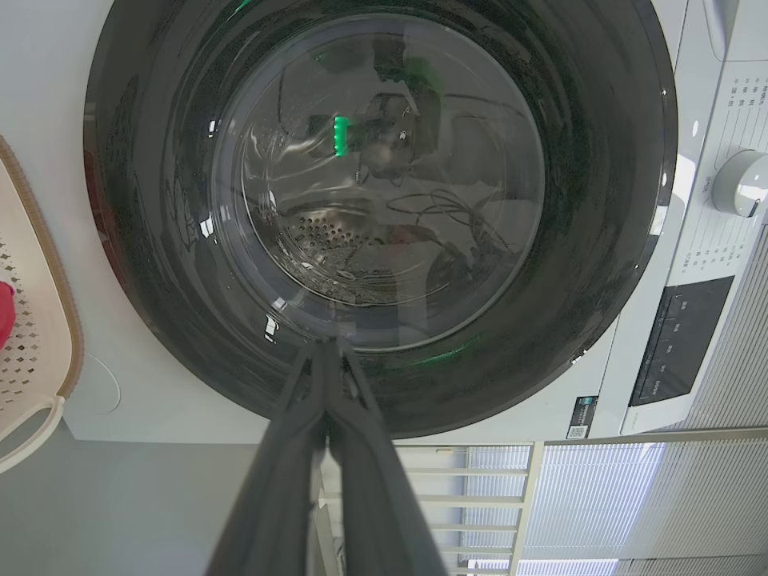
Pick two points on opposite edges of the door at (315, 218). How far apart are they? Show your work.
Physical span ≈ 41.9 cm
Edges: (114, 218), (650, 218)
Apparent span = 650 − 114 = 536 px
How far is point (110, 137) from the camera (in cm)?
28.9
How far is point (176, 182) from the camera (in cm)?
30.9
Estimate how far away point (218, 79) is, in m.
0.288
